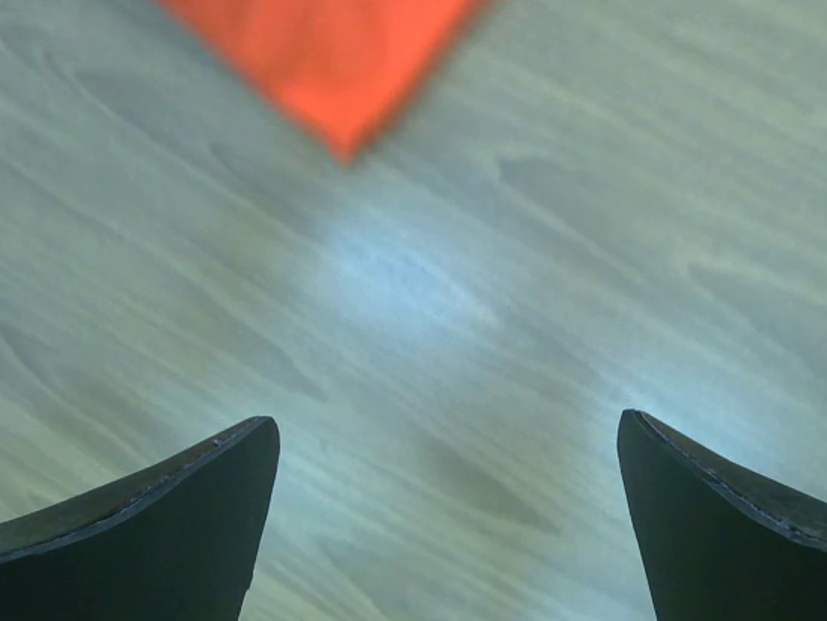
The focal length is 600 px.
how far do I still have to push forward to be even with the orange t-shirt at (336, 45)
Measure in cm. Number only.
23.5

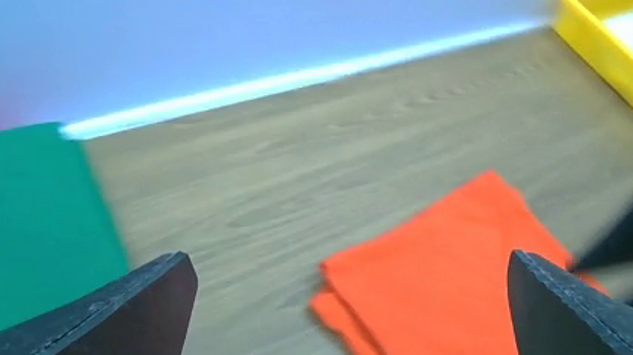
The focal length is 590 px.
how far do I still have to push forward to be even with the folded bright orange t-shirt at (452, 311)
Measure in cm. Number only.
17.2

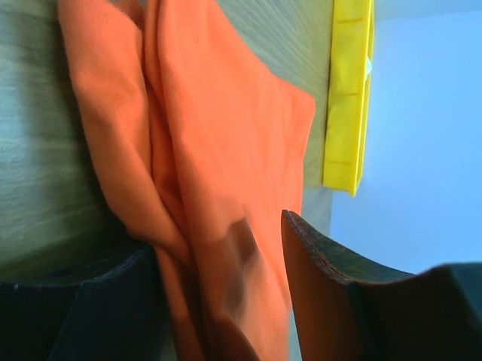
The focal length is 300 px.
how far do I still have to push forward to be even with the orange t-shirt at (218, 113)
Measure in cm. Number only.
4.2

